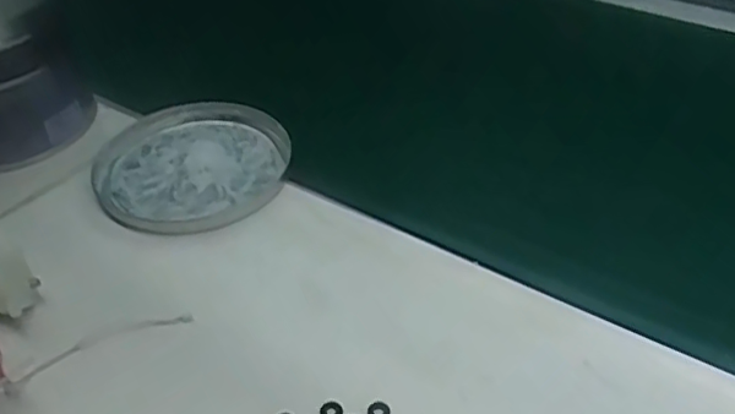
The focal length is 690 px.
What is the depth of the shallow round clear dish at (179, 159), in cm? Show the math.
Edge pixels: (91, 183), (291, 151)
Actual size ≈ 13.9 cm
Size in pixels = √((291 - 91)² + (183 - 151)²) = 203 px
Depth = focal length · actual size / size in pixels = 690 · 13.9 / 203 = 47.2 cm
